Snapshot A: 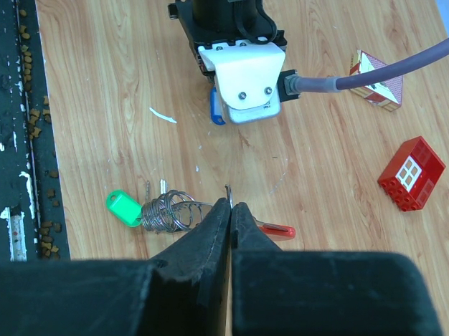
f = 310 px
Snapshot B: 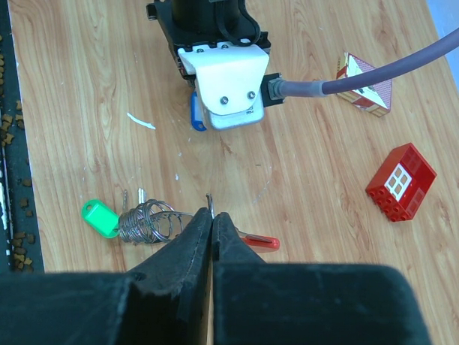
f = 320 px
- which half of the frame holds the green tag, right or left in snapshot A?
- Left.
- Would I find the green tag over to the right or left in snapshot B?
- Left.
